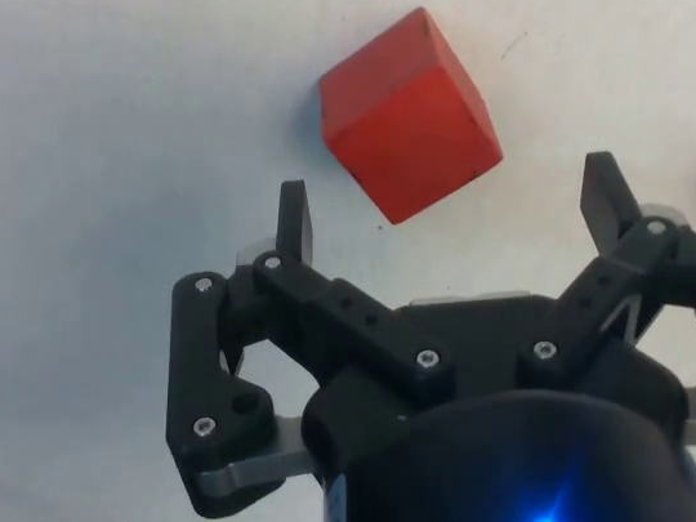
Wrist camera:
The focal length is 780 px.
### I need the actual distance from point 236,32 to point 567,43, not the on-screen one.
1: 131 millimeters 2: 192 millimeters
1: 131 millimeters

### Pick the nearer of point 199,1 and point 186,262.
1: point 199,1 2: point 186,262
1: point 199,1

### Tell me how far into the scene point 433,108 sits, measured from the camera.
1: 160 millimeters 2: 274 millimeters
2: 274 millimeters

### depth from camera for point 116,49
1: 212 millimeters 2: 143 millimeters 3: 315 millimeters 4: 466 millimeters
3: 315 millimeters

